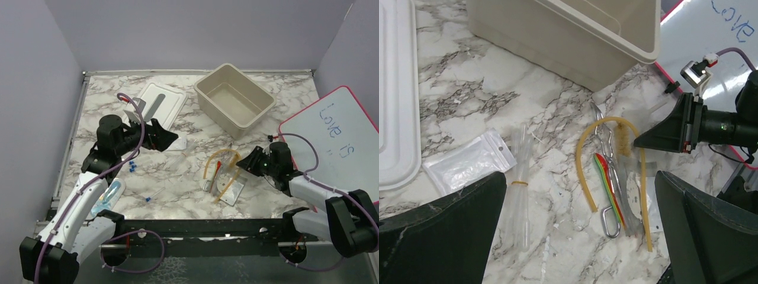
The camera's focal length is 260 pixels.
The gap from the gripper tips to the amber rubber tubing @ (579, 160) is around 269 millimetres.
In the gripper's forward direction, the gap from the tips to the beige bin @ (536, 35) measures 277 millimetres.
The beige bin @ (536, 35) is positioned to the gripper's left.
